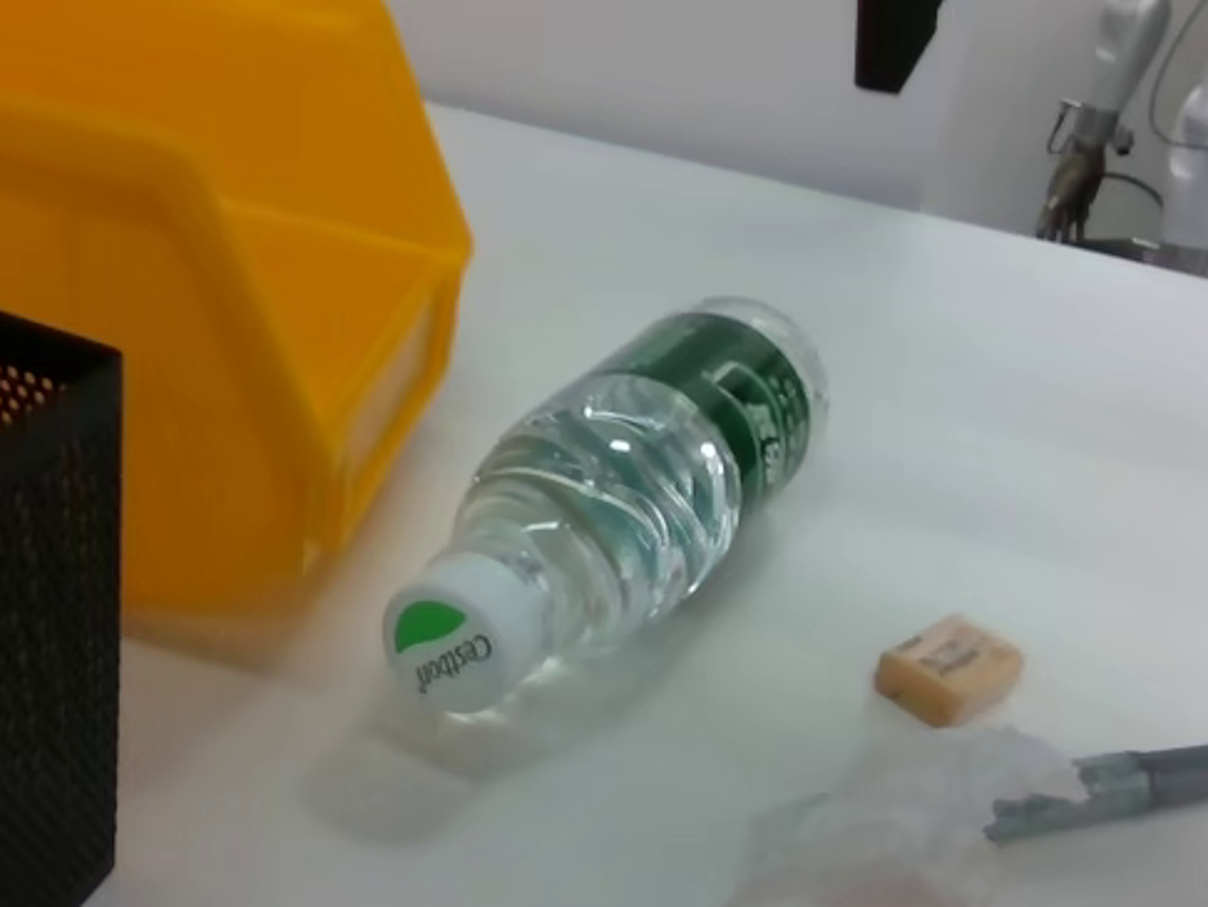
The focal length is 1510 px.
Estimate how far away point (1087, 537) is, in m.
0.46
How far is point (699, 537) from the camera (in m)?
0.36
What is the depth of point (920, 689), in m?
0.37
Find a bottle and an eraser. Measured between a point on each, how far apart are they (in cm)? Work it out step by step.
Bottle: pixel (612, 498), depth ≈ 34.2 cm
Eraser: pixel (953, 669), depth ≈ 37.1 cm
Gap across the image ≈ 9.5 cm
Depth gap = 37.1 − 34.2 = 2.9 cm
Total distance = √(gap across the image² + depth gap²) = √(9.5² + 2.9²) = 9.9 cm
